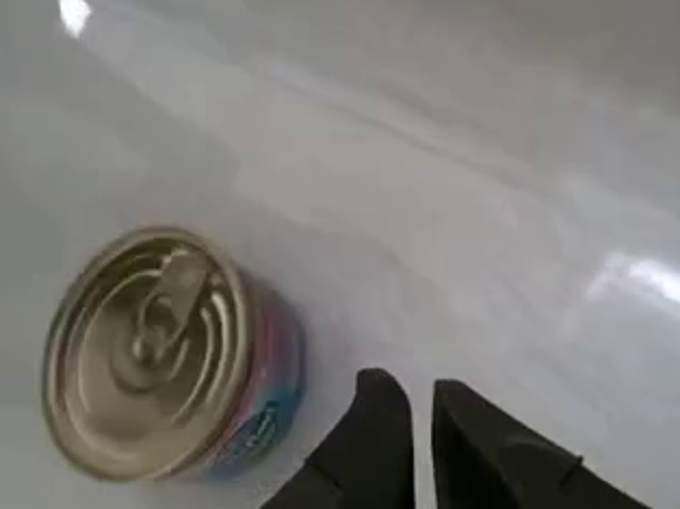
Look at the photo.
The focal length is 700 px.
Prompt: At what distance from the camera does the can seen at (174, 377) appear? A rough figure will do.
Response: Approximately 22cm.

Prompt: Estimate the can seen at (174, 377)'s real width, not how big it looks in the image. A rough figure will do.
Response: Approximately 9cm.

